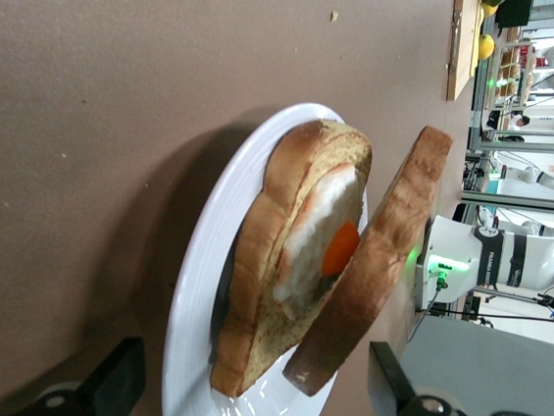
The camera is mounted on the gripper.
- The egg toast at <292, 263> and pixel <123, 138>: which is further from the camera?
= egg toast at <292, 263>
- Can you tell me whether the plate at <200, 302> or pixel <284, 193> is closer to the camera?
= plate at <200, 302>
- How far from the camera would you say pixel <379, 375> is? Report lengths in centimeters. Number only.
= 13.0
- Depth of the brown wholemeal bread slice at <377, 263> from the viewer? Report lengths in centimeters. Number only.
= 15.0
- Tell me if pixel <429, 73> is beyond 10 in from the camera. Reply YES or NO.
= YES
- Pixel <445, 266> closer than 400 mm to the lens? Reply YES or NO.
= NO
